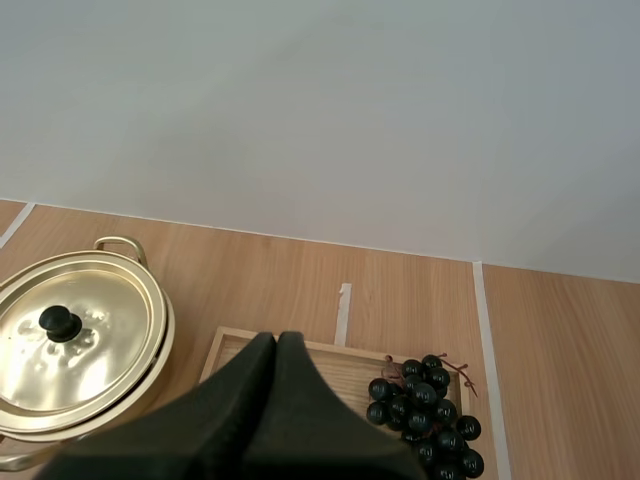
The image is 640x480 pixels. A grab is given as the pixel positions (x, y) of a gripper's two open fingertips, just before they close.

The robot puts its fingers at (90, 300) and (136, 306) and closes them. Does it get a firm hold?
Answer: No

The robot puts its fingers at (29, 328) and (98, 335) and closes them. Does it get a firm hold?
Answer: Yes

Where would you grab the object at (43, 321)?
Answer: [[39, 351], [89, 310]]

